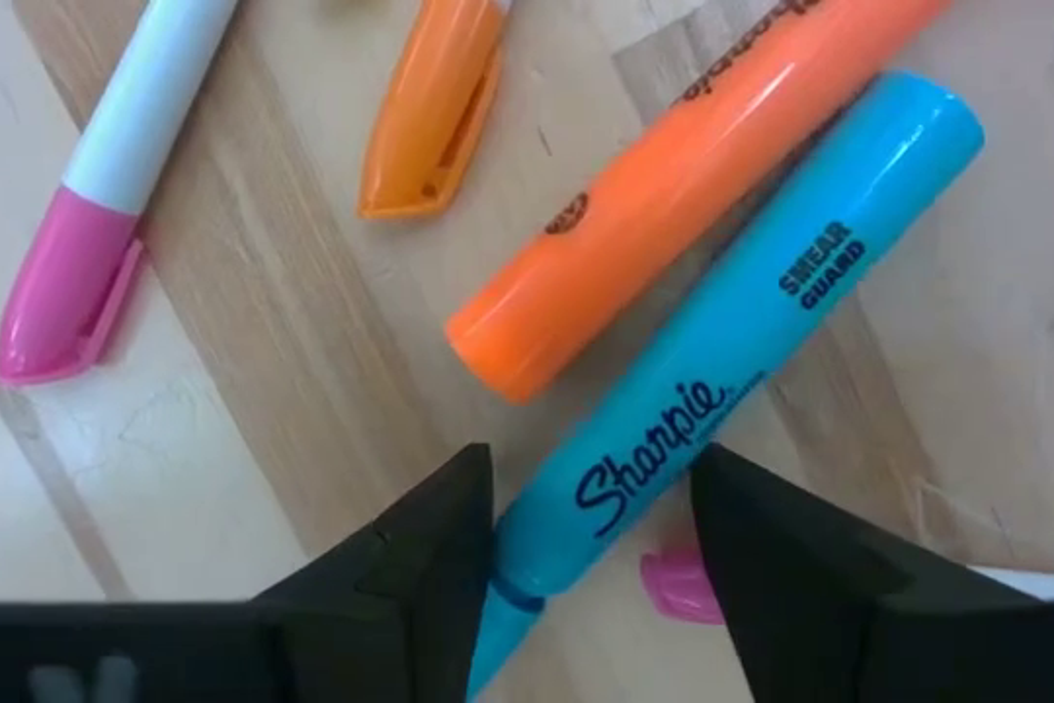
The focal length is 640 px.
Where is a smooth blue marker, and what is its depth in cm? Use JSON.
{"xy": [904, 143], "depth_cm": 8.3}
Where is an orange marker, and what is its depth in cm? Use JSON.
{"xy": [816, 47], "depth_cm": 8.5}
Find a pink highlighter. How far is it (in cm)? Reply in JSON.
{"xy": [75, 276], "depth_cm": 10.8}
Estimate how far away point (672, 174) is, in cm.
8.9
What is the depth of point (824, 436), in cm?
10.7
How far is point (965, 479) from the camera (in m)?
0.106
